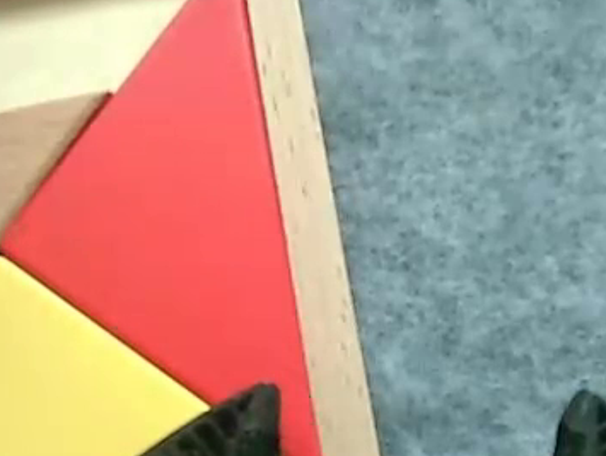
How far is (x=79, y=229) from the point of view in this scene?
136mm

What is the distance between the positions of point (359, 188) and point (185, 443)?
0.062 meters

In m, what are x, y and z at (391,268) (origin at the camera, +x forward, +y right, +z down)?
(0.142, 0.017, 0.008)

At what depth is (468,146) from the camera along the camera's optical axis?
0.146m

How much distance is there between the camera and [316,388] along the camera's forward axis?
5.07 inches

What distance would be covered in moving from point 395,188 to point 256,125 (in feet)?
0.094

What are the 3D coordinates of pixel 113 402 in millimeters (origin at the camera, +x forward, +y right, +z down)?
(130, -32, 29)

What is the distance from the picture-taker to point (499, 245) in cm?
14.2

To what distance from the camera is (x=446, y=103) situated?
0.487 ft

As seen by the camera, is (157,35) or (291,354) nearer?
(291,354)

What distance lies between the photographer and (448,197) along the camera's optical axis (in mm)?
145

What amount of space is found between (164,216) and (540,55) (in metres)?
0.078

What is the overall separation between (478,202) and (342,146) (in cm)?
2.8

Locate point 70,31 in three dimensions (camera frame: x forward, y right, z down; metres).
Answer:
(0.151, -0.044, -0.037)

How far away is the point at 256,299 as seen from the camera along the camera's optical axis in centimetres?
13.3

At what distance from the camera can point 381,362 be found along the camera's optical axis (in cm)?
13.9

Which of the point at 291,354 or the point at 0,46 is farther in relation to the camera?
the point at 0,46

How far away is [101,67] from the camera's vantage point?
0.149 meters

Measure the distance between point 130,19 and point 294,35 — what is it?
0.109 feet
